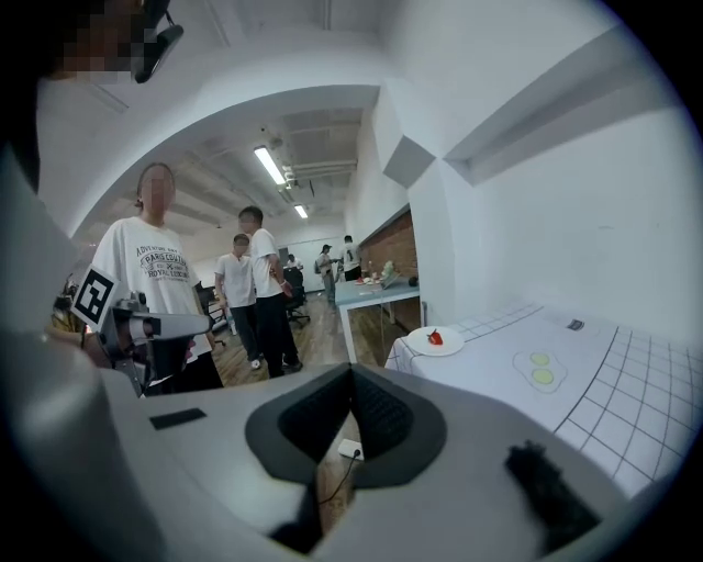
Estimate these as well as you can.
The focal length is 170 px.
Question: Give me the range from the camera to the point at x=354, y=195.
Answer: 11.4 feet

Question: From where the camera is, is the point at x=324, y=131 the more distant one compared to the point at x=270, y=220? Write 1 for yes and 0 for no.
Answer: 0

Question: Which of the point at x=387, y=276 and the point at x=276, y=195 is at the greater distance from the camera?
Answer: the point at x=276, y=195

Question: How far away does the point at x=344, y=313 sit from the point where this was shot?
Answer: 4.0 feet

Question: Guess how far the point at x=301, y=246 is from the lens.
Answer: 17.5 feet

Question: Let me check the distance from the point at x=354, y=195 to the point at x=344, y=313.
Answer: 10.3 feet

